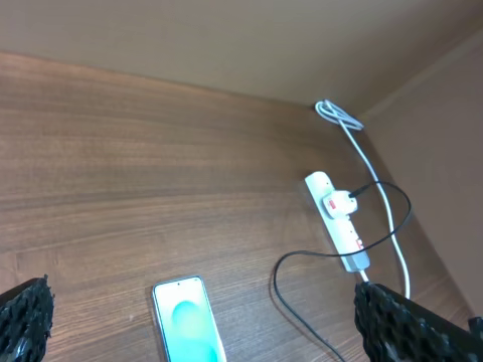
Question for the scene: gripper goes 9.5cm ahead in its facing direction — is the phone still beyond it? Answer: Yes
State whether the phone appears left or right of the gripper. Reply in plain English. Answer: For the phone, it's left.
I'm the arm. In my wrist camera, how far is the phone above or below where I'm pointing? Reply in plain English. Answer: A correction of 26cm down.
